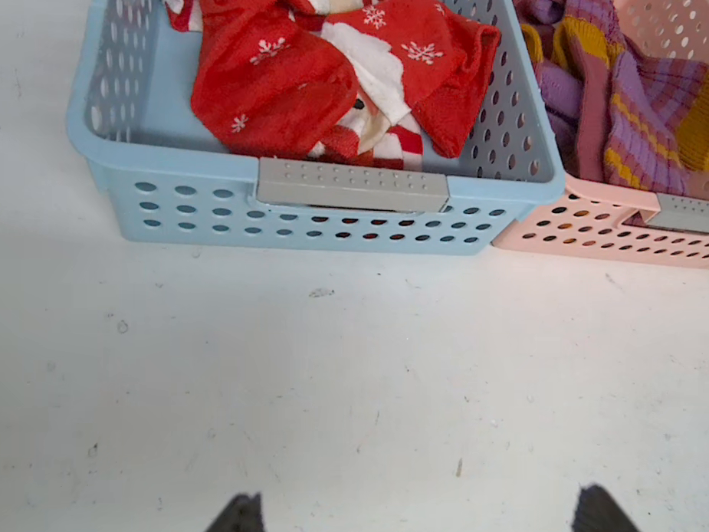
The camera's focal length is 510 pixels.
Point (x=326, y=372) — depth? 26.1 centimetres.
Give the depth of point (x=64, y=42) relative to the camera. 30.2 centimetres.
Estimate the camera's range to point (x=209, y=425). 23.9 centimetres.
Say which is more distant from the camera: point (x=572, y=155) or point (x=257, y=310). Point (x=572, y=155).
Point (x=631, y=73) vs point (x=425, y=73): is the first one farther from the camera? Yes.
